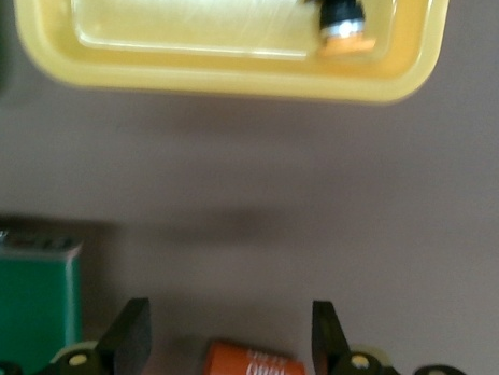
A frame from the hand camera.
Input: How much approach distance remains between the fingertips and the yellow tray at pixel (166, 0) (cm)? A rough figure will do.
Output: About 13 cm along the axis.
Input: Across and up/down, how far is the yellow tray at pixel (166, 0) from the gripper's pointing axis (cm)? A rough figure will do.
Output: Move the gripper 5 cm to the left and 16 cm up.
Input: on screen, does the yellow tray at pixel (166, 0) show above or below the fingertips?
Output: In the picture, the yellow tray at pixel (166, 0) is above the fingertips.
